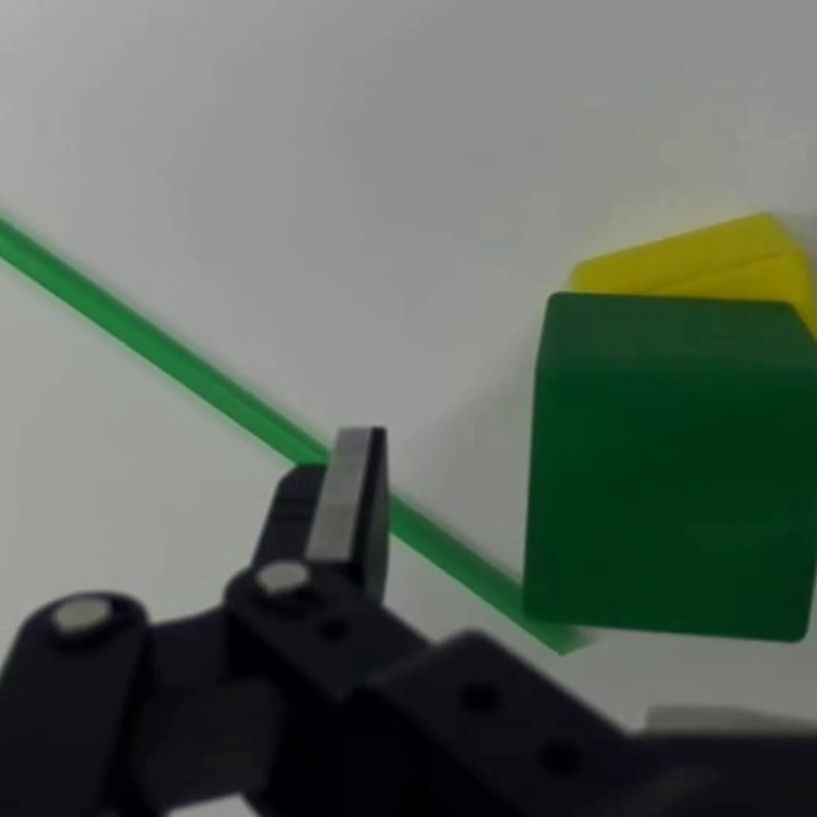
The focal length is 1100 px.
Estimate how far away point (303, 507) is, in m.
0.139
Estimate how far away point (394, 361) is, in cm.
28.6
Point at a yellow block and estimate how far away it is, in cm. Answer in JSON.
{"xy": [726, 263], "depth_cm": 22.8}
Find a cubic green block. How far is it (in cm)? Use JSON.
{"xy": [691, 386], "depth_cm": 17.9}
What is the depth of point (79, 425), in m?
0.304
